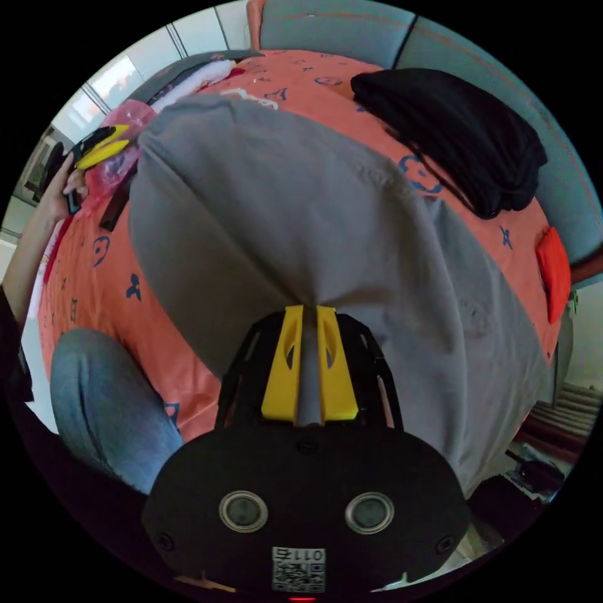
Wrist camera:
**Question:** Tell me if the spot at <182, 377> is beyond 400 millimetres from the camera.
(1) Yes
(2) No
**Answer:** 2

**Question:** Tell me if the spot at <191, 412> is beyond 100 millimetres from the camera.
(1) No
(2) Yes
**Answer:** 2

**Question:** Tell me if the spot at <407, 169> is beyond 500 millimetres from the camera.
(1) No
(2) Yes
**Answer:** 1

**Question:** Tell me if the spot at <280, 420> is beyond 100 millimetres from the camera.
(1) No
(2) Yes
**Answer:** 1

**Question:** Tell me if the spot at <187, 428> is beyond 100 millimetres from the camera.
(1) No
(2) Yes
**Answer:** 2

